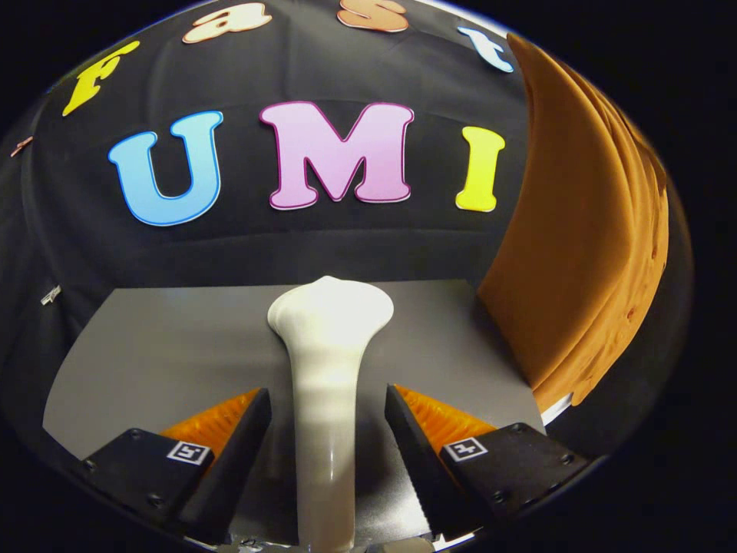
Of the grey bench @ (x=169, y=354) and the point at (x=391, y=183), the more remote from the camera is the point at (x=391, y=183).
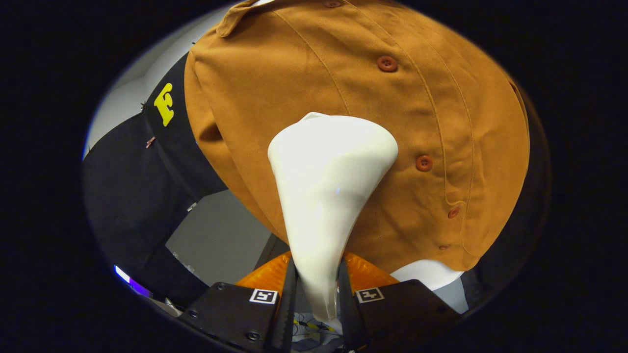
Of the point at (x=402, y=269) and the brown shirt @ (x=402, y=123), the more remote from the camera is the point at (x=402, y=269).
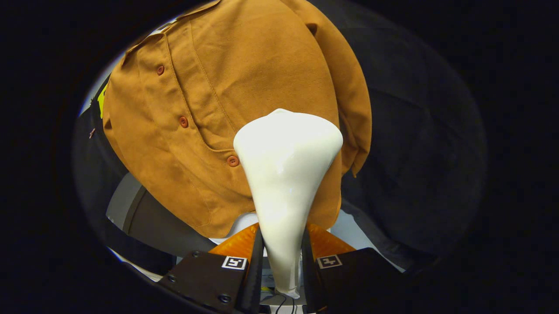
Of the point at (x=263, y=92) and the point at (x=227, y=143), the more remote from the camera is the point at (x=227, y=143).
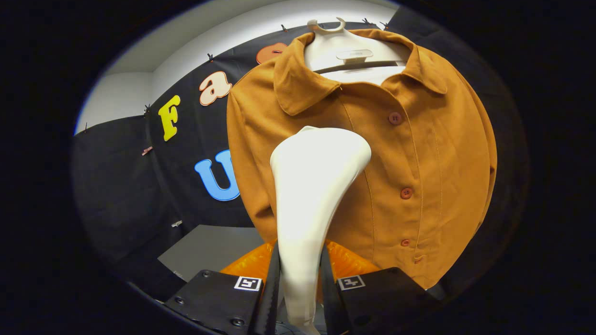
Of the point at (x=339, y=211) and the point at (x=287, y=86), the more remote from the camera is the point at (x=339, y=211).
